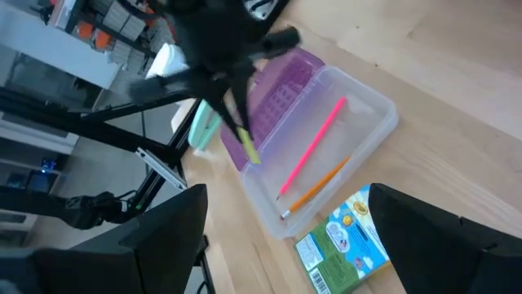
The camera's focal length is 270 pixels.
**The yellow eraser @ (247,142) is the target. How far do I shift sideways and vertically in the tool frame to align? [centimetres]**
2.7 cm left, 4.1 cm down.

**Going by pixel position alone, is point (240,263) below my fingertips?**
Yes.

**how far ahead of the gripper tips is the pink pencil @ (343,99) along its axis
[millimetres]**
Roughly 264 mm.

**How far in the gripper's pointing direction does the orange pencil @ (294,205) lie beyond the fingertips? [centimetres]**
Roughly 21.3 cm.

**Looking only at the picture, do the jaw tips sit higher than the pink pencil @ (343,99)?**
No.

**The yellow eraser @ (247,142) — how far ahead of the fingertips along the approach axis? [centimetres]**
Roughly 18.3 cm.

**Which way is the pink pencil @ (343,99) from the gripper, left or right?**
Right.

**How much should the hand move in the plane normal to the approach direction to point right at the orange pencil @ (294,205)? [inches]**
1.3 in right, 5.6 in down.

